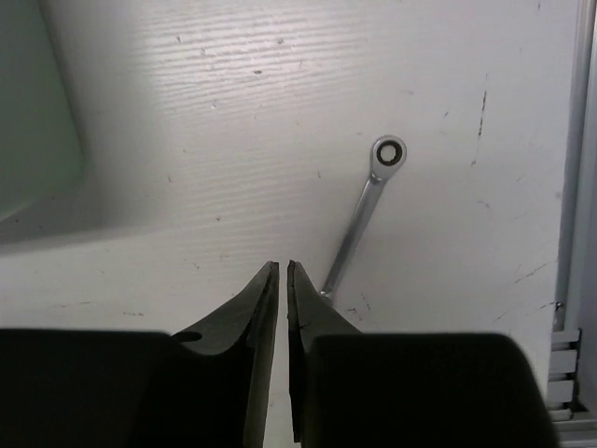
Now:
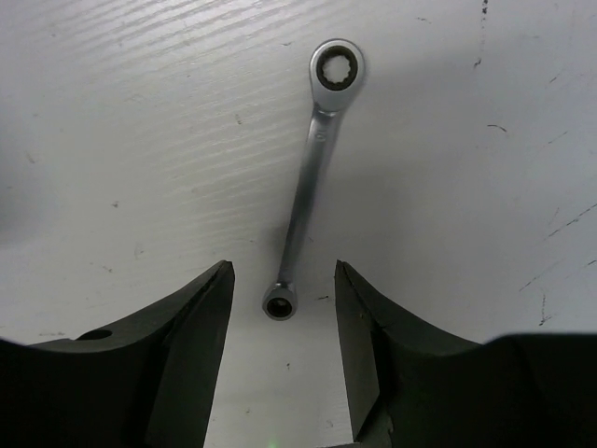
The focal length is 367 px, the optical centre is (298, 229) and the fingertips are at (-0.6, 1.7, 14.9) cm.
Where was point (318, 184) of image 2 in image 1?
[362, 225]
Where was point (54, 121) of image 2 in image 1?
[195, 157]
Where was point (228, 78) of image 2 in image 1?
[318, 148]
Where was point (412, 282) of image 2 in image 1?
[413, 307]
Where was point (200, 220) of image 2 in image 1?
[275, 239]
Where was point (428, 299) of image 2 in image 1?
[423, 321]
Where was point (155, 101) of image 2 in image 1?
[267, 154]
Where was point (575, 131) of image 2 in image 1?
[531, 213]
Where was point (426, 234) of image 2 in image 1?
[428, 271]
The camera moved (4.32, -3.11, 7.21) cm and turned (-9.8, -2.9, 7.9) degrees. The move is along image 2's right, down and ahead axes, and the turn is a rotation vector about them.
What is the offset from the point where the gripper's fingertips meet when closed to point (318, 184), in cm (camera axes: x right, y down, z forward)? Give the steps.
In image 1: (362, 225)
Lens distortion: small
With the camera's turn undone = (362, 225) rotated by (9.8, 2.9, -7.9) degrees = (377, 151)
Shift in x = 377 - 318 = 59 px
Pixels from centre = 377 - 298 = 79 px
Depth = (focal length × move right - pixels from centre × move ahead) / shift = (367 × 4.32 - 79 × 7.21) / 59 = (1585.44 - 569.59) / 59 = 1015.85 / 59 = 17.2 cm
Right of the camera = (x - centre x) × depth / focal length = (318 - 298) × 17.2 / 367 = 0.9 cm
Down from the camera = (y - centre y) × depth / focal length = (184 - 229) × 17.2 / 367 = -2.1 cm
Offset = (right, down, depth) - fingertips = (0.9, -2.1, 17.2) - (-0.6, 1.7, 14.9) = (1.5, -3.8, 2.3) cm
Between the fingers? no
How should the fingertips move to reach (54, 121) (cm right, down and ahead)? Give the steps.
In image 1: (195, 157)
Lens distortion: small
With the camera's turn undone = (195, 157) rotated by (9.8, 2.9, -7.9) degrees = (197, 105)
Shift in x = 197 - 54 = 143 px
Pixels from centre = 197 - 298 = -101 px
Depth = (focal length × move right - pixels from centre × move ahead) / shift = (367 × 4.32 - (-101) × 7.21) / 143 = (1585.44 - (-728.21)) / 143 = 2313.65 / 143 = 16.2 cm
Right of the camera ≈ -11.0 cm
Down from the camera ≈ -4.8 cm
Offset = (right, down, depth) - fingertips = (-11.0, -4.8, 16.2) - (-0.6, 1.7, 14.9) = (-10.4, -6.5, 1.3) cm
Between the fingers? no
